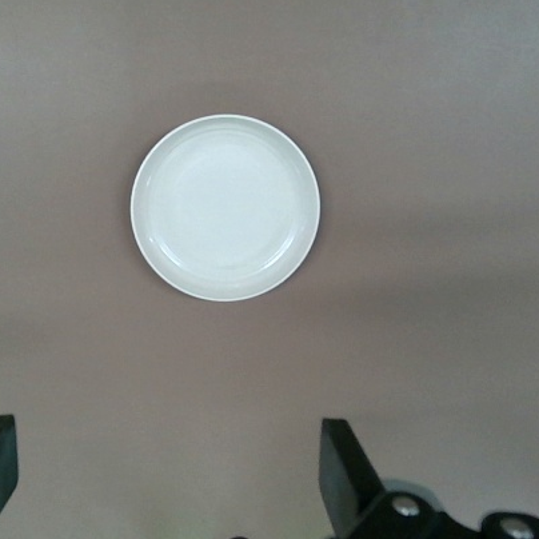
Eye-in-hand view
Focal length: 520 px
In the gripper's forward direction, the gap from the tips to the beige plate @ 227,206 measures 41 cm.
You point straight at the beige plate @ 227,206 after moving 4 cm to the right and 5 cm up.
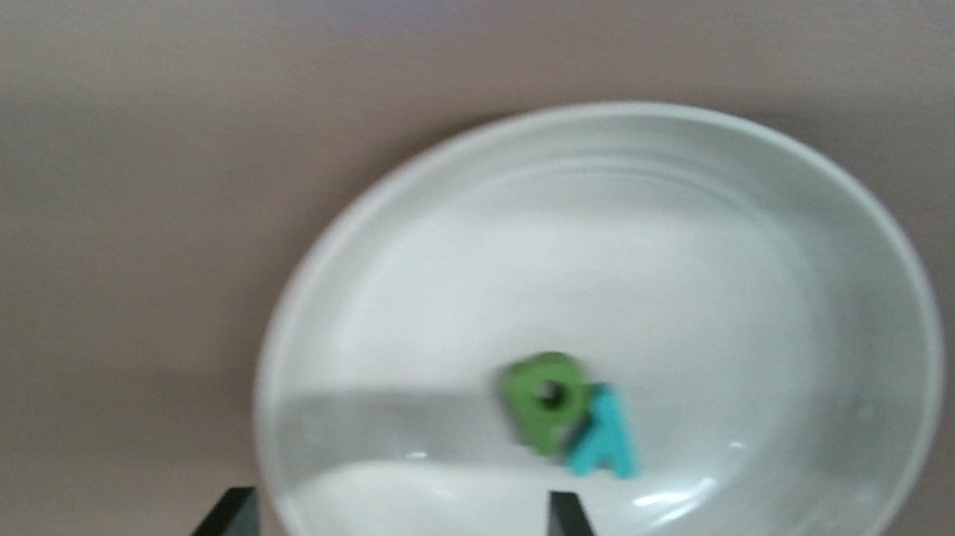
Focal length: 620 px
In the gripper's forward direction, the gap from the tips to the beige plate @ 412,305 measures 3 cm.
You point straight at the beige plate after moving 0 cm to the right and 5 cm up.
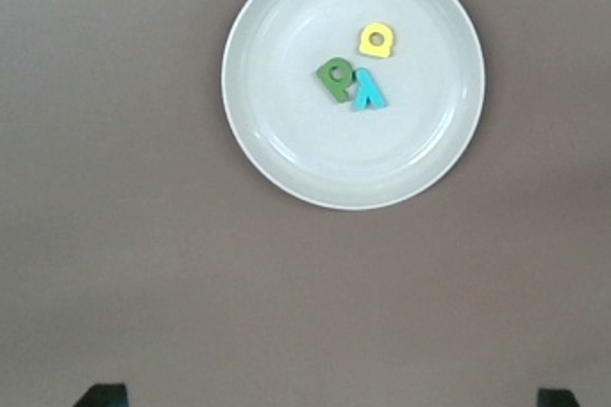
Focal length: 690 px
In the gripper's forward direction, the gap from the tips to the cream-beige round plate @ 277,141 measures 39 cm.
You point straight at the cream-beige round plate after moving 7 cm to the left and 2 cm up.
